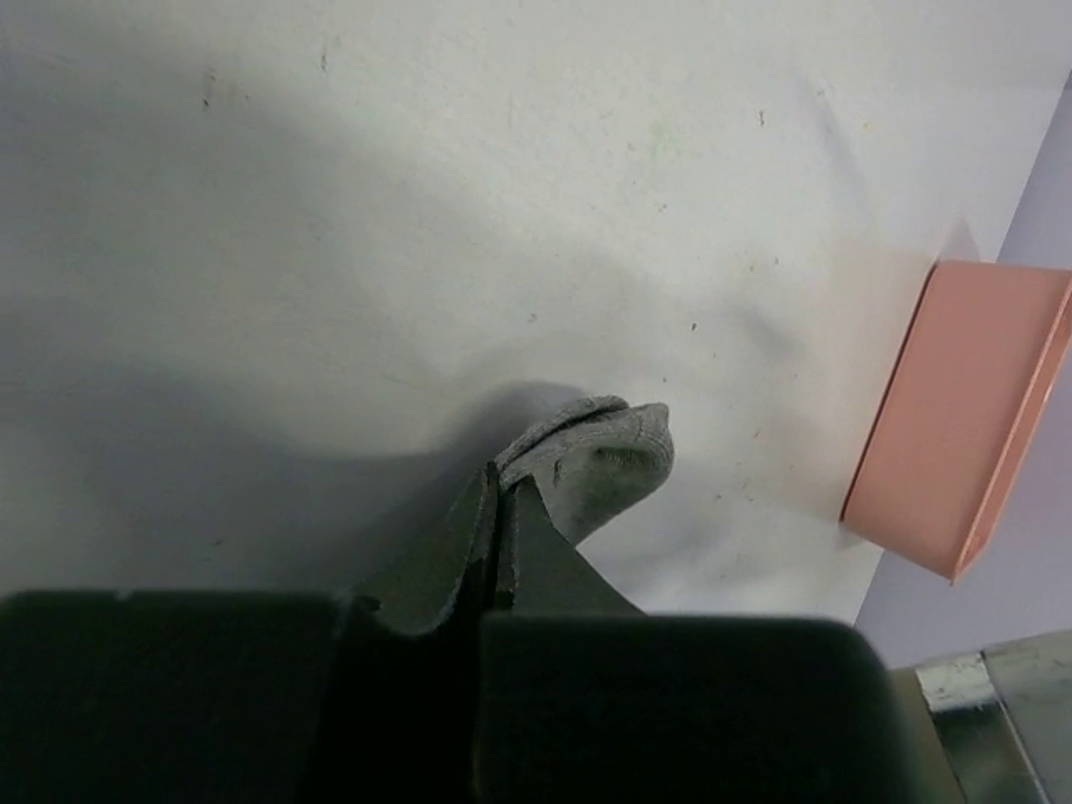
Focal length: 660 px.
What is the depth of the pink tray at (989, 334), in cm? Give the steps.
Real size ≈ 21.7 cm
Opposite edges: (907, 557), (1014, 266)
Size in pixels = √((1014 - 907)² + (557 - 266)²) = 310 px
Distance = focal length · real size / size in pixels = 660 · 21.7 / 310 = 46.2 cm
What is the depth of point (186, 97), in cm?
9.9
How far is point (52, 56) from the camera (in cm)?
8.6
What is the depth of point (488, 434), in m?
0.174
